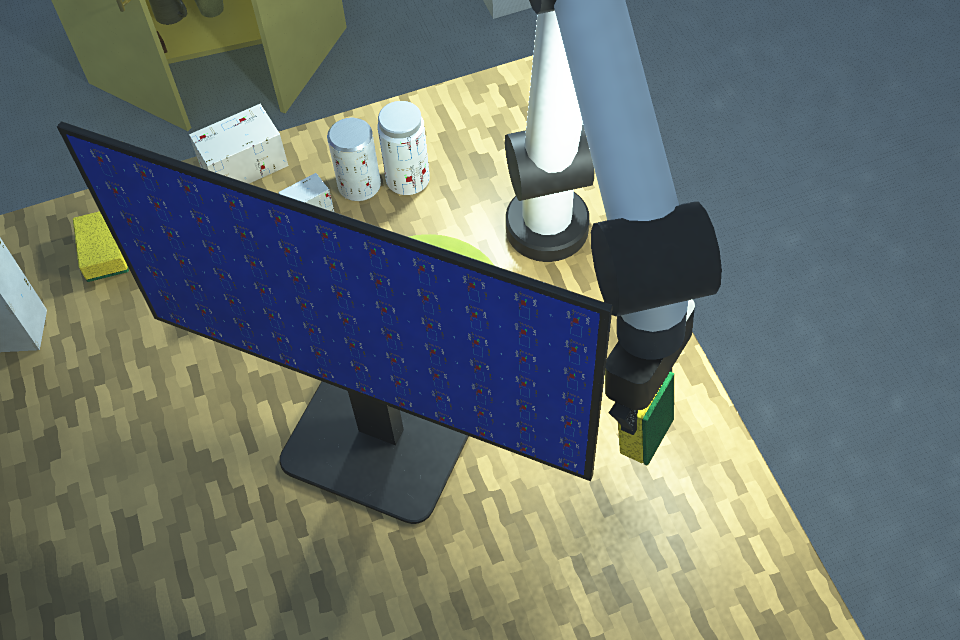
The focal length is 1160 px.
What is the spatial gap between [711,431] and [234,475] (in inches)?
24.98

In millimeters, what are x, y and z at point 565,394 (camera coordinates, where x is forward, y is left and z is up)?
(1204, -89, -77)

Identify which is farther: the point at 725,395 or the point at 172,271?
the point at 725,395

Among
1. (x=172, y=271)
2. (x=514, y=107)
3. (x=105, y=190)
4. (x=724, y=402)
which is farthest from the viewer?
(x=514, y=107)

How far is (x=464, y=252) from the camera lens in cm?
169.3

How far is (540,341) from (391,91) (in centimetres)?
192.3

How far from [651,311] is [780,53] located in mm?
2032

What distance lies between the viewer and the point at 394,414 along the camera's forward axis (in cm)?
148.5

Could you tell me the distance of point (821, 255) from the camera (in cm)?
263.0

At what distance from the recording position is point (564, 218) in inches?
65.37

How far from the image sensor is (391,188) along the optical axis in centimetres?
176.8

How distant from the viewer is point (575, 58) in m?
1.155

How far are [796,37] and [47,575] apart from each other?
2299mm

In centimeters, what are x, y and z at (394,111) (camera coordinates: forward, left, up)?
(167.1, 12.3, 30.0)

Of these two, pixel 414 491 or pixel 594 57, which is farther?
pixel 414 491

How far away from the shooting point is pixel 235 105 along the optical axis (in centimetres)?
293.4

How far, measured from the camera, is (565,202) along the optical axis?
1.629 metres
